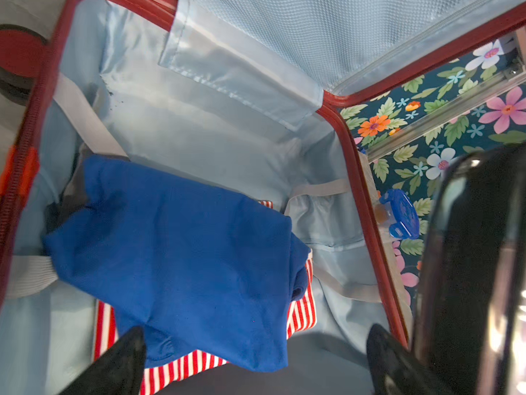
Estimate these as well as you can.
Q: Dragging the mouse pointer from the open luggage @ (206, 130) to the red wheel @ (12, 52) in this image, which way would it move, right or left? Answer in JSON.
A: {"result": "left"}
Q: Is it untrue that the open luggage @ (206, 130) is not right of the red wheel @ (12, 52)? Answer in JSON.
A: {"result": "yes"}
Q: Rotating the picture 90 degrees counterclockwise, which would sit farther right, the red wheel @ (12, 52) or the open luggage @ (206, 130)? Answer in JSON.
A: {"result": "the open luggage"}
